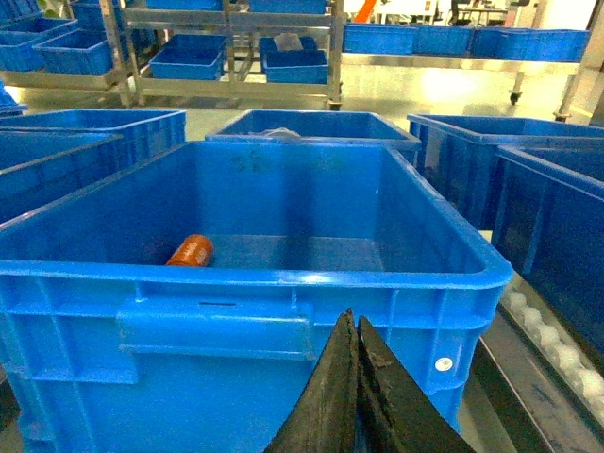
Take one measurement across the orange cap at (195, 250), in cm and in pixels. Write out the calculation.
Actual span ≈ 5.0 cm
Endpoints: (176, 249), (212, 251)
Span in the image = sqrt((212 - 176)^2 + (251 - 249)^2) = 36 px
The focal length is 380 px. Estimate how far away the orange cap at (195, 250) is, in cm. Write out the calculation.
Depth = focal length * actual span / span in the image = 380 * 5.0 / 36 = 52.8 cm
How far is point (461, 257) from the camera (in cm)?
25.3
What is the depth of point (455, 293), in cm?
20.1
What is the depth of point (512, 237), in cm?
57.4
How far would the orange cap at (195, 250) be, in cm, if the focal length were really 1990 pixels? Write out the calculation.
Depth = focal length * actual span / span in the image = 1990 * 5.0 / 36 = 276.4 cm
